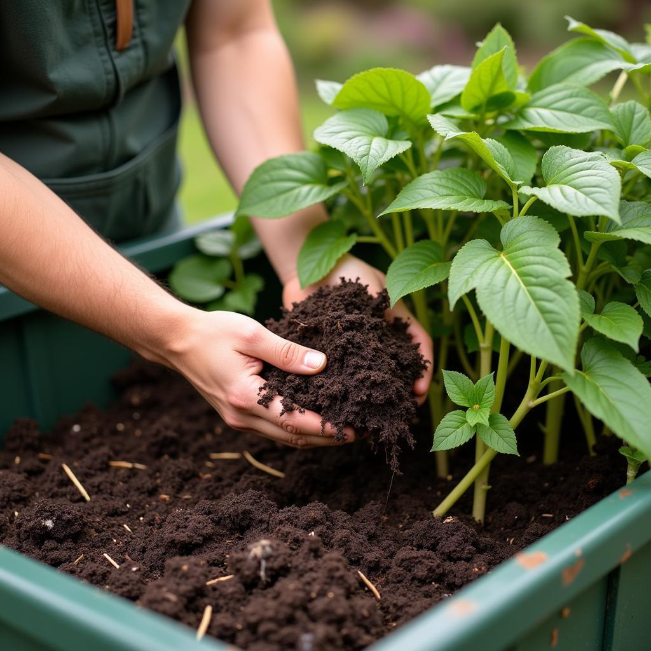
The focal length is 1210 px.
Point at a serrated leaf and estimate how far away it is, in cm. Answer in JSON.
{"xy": [523, 288], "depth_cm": 92.1}
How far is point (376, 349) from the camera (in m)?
1.060
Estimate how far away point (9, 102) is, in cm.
121.1
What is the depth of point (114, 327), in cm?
111.0
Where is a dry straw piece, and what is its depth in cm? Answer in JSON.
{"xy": [262, 465], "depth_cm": 120.3}
